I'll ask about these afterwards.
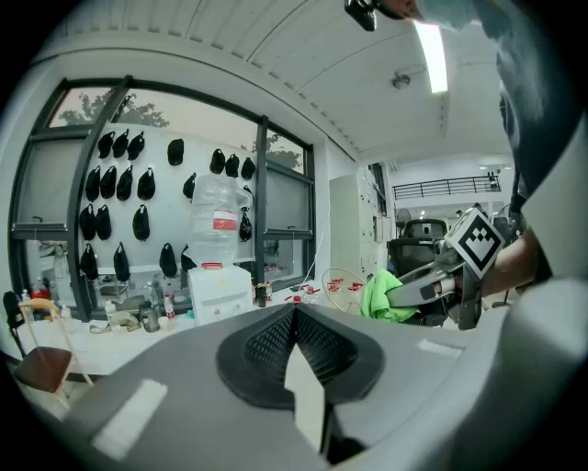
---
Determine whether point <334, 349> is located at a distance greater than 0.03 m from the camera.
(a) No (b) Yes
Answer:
b
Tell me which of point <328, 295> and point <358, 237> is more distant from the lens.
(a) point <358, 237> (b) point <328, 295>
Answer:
a
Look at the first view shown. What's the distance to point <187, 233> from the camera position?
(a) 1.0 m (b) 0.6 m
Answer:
a
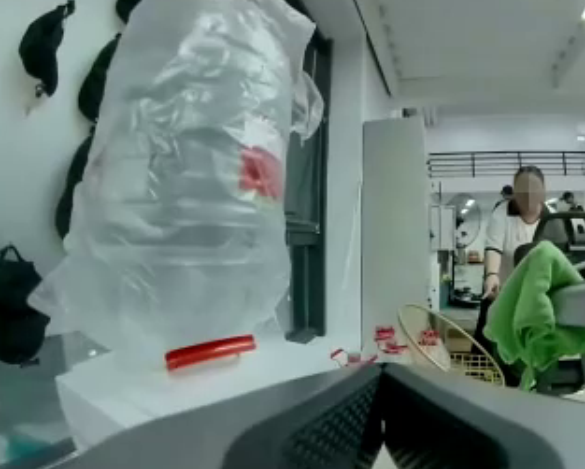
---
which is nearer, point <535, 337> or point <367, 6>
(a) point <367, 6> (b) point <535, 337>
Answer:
b
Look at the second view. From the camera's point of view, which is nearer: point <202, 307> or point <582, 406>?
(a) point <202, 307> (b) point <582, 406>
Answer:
b
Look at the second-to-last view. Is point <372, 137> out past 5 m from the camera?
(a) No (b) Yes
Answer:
a
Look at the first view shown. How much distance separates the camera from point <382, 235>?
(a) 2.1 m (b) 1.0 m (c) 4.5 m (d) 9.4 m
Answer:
a
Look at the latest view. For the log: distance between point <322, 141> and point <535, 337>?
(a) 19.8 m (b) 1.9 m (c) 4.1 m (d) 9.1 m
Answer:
b
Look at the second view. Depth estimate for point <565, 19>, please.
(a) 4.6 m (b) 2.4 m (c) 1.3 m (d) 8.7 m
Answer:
c
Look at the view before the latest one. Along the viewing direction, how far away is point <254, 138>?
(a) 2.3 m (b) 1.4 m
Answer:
b
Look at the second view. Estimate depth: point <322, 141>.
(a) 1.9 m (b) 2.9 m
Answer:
a
